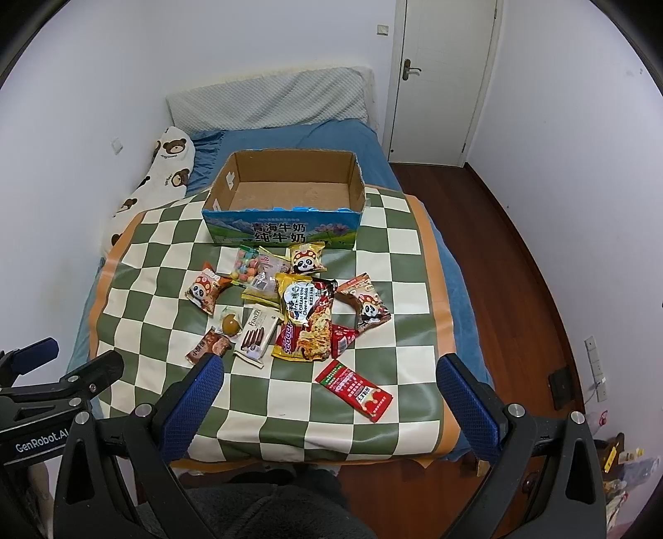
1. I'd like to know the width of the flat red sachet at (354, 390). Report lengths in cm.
About 5.2 centimeters.
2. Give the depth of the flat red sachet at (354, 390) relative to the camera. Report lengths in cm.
About 40.5 centimeters.
